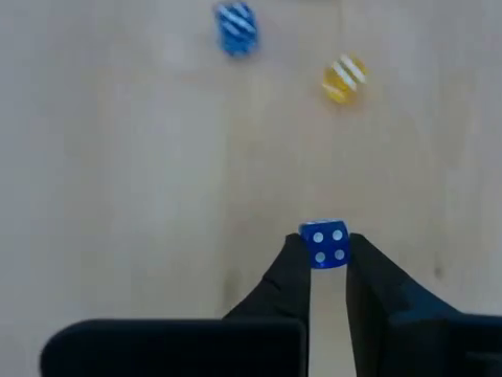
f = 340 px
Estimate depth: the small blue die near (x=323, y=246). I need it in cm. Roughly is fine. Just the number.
10
